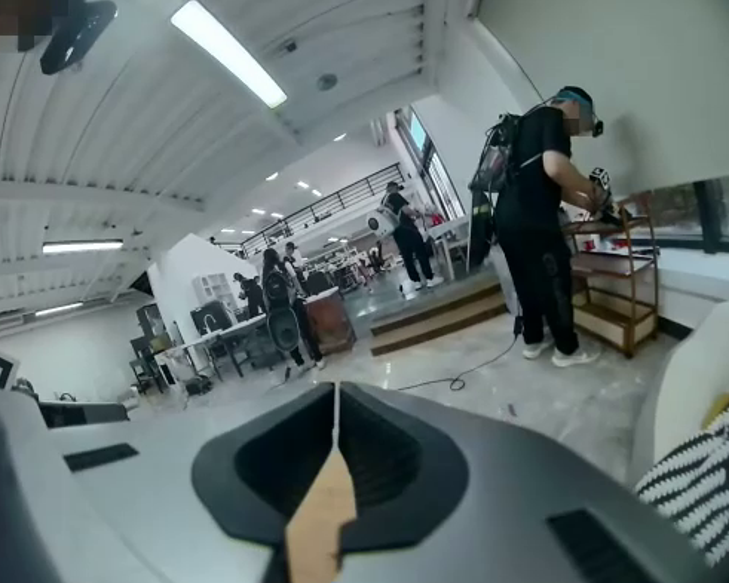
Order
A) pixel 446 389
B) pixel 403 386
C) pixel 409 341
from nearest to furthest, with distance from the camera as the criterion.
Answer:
1. pixel 446 389
2. pixel 403 386
3. pixel 409 341

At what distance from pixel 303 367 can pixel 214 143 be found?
282.1 centimetres

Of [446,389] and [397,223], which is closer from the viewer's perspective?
[446,389]

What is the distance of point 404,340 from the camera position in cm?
220.3

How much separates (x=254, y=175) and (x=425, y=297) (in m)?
2.83

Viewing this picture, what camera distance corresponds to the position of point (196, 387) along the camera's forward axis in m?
2.79

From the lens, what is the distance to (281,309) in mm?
2317

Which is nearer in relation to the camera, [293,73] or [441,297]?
[293,73]

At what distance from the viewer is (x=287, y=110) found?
1949 mm

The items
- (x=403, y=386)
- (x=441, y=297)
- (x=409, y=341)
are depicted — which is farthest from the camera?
(x=441, y=297)

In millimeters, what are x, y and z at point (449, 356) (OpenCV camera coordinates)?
(680, 524, 1754)

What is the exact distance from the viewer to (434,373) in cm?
162.6

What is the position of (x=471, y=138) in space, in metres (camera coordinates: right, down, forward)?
(1.286, -1.733, 2.187)

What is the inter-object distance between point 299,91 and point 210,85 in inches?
36.00

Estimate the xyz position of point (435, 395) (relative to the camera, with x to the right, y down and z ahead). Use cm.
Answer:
(46.4, 66.7, 138.0)

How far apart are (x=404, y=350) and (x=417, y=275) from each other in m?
1.29

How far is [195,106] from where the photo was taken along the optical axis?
50.39 inches

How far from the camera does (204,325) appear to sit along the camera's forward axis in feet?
11.35

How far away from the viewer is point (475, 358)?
1580 mm

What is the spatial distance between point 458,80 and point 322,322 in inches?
120.97

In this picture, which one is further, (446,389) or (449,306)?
(449,306)

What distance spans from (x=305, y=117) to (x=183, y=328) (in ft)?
13.54

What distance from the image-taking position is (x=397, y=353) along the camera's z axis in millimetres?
2169
